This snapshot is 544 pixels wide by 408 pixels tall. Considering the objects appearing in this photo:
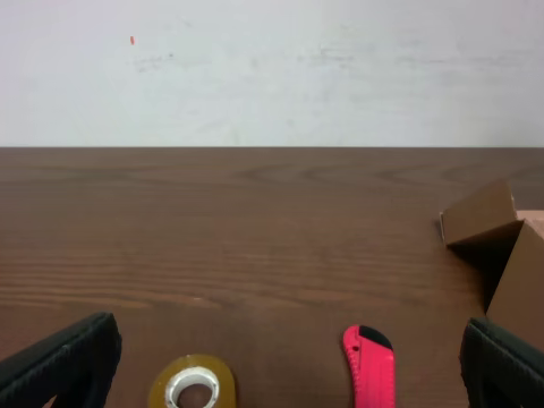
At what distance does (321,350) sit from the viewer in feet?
0.920

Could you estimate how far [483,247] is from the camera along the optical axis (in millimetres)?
344

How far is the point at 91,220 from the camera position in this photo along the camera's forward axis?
43.7 centimetres

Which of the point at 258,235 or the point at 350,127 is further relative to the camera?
the point at 350,127

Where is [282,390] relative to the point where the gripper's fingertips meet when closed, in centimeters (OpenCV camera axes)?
(0.4, 9.6, 16.0)

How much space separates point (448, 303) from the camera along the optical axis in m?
0.317

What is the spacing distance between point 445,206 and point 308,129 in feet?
0.782

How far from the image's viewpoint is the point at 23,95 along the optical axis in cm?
56.5

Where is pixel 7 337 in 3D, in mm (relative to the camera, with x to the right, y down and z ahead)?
(-209, 106, 298)

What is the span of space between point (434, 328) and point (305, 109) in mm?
373

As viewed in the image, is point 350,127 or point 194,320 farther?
point 350,127

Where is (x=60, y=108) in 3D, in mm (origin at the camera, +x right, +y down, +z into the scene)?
(-323, -147, 574)

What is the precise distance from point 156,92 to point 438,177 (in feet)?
1.410

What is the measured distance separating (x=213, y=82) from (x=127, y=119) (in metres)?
0.151

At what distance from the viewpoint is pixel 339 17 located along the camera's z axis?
1.617ft

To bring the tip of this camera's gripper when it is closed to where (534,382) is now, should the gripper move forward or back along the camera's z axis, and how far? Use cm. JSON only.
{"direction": "back", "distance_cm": 3.1}

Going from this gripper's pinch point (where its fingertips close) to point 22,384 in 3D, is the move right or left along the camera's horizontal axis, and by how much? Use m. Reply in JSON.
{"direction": "left", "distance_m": 0.047}

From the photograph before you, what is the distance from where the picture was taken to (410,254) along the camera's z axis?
1.229 feet

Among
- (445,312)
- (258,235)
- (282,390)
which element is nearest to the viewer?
(282,390)

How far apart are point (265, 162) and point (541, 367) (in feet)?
1.663

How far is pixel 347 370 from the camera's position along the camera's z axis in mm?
266

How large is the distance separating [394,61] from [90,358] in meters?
0.544

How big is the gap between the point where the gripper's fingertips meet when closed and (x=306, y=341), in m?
0.208

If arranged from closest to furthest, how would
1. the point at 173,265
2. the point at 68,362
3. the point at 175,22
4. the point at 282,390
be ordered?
the point at 68,362 → the point at 282,390 → the point at 173,265 → the point at 175,22

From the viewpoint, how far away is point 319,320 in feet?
1.004

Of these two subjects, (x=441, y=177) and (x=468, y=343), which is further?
(x=441, y=177)

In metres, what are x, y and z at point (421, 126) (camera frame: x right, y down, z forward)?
(0.237, -0.123, 0.573)
